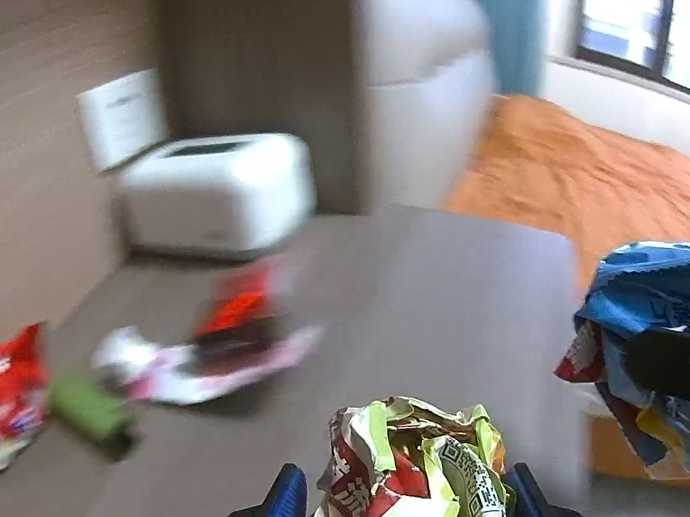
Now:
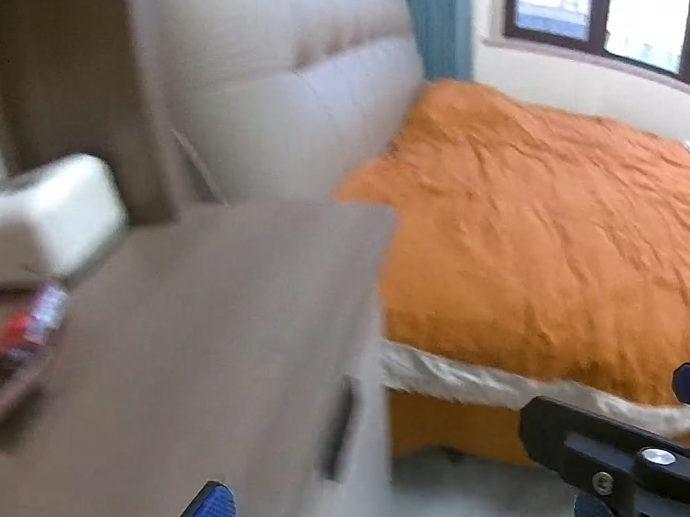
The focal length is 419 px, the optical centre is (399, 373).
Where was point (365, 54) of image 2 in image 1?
[462, 67]
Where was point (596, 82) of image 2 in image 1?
[655, 109]
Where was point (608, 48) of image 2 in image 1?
[668, 76]
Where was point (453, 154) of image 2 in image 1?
[535, 172]
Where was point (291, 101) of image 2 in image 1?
[422, 112]
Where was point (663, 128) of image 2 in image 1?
out of view
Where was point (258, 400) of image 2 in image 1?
[530, 385]
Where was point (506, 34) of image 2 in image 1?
[574, 55]
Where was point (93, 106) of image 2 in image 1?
[295, 88]
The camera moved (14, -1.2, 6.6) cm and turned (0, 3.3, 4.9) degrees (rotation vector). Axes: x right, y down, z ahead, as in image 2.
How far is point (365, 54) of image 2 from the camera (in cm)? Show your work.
Same point in image 1: (462, 67)
Lens distortion: too large to triangulate
Depth by eye ~ 89.1 cm
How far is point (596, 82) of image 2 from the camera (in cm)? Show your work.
Same point in image 1: (655, 109)
Lens distortion: too large to triangulate
Depth by eye ~ 165.9 cm
